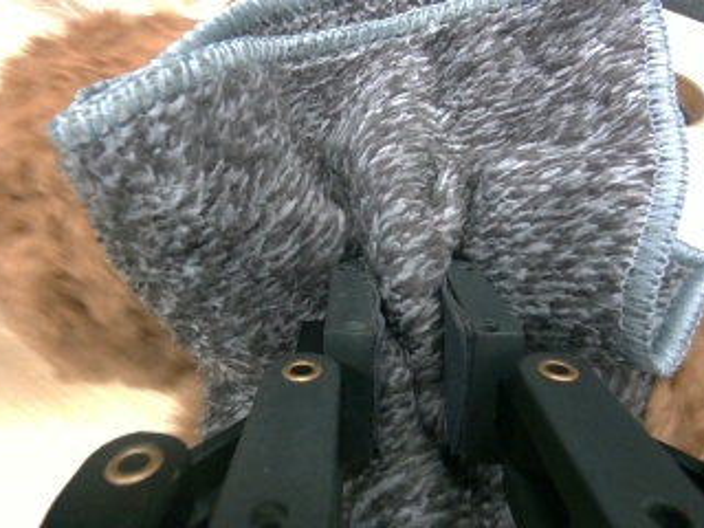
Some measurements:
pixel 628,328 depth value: 4.4 inches
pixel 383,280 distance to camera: 4.2 inches
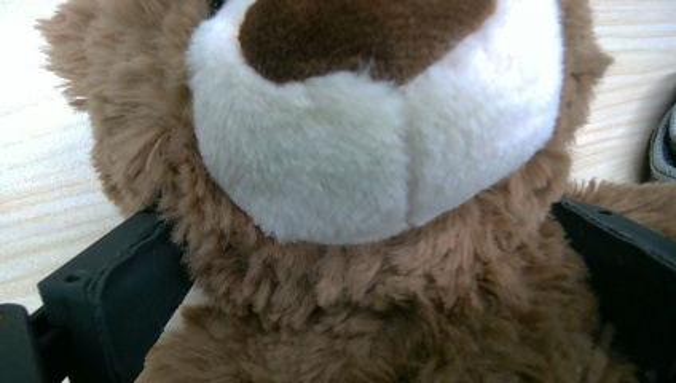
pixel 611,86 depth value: 8.9 inches
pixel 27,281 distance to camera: 4.9 inches
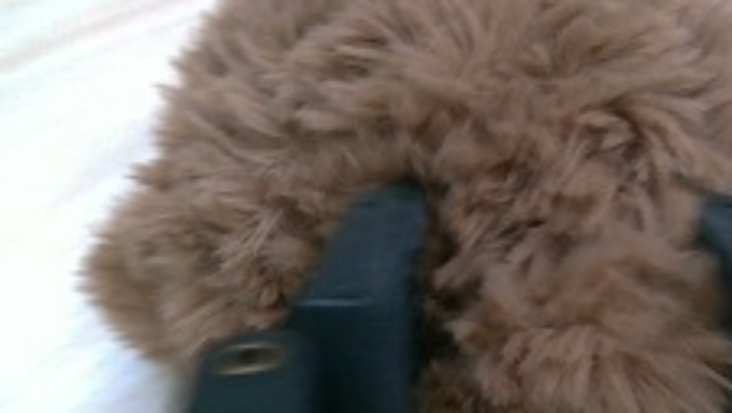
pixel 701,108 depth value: 3.5 inches
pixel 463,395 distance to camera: 3.4 inches
